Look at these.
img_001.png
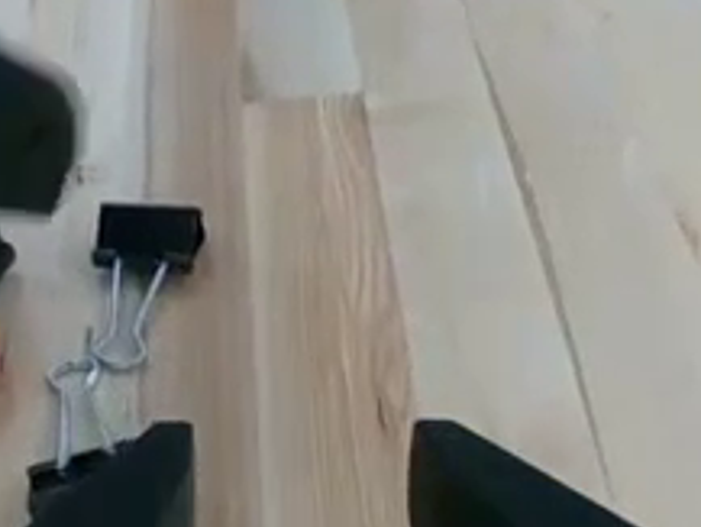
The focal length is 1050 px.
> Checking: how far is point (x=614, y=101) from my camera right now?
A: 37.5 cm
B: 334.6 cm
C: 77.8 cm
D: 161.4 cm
A
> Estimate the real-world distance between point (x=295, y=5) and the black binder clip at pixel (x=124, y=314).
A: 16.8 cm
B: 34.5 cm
A
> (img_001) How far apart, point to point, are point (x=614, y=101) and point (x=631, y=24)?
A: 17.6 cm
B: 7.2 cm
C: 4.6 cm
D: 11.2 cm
C
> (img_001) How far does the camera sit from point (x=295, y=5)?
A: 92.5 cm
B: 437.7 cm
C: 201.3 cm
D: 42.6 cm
D
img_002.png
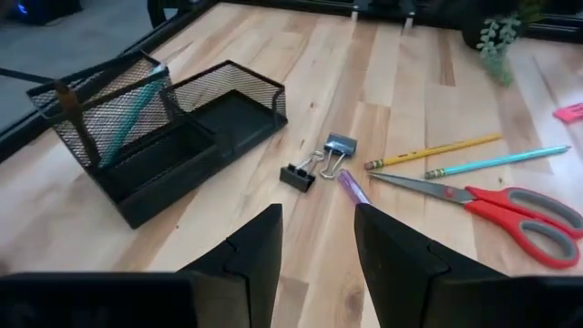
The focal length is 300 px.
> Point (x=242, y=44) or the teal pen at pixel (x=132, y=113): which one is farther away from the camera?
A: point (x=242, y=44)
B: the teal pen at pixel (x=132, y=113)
A
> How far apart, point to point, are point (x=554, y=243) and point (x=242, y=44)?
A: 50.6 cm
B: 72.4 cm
A
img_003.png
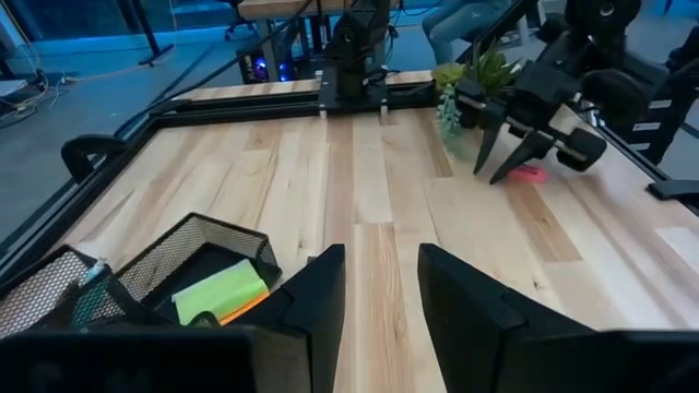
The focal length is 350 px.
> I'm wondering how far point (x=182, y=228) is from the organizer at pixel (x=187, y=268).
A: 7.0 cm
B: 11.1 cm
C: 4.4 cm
C
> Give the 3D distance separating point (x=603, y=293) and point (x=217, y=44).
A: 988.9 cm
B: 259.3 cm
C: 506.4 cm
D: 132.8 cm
C
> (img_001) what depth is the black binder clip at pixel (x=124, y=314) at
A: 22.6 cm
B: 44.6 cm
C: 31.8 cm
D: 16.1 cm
C
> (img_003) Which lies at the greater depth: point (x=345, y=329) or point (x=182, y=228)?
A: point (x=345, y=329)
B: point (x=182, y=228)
B
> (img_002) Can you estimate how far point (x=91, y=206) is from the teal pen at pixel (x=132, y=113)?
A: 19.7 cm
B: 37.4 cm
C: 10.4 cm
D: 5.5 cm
C
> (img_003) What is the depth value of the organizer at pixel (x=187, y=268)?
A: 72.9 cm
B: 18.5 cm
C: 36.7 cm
C
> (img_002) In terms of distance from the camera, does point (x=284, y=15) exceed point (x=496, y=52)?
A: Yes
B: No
A
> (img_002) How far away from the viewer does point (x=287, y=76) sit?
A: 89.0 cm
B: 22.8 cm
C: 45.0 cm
C
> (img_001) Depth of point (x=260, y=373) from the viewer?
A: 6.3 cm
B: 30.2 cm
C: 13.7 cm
B
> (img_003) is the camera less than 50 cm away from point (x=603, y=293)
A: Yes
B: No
A
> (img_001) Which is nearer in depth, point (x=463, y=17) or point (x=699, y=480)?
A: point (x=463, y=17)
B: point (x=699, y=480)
B
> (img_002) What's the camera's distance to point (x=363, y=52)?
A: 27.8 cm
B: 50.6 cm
B
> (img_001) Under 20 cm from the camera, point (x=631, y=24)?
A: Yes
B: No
B
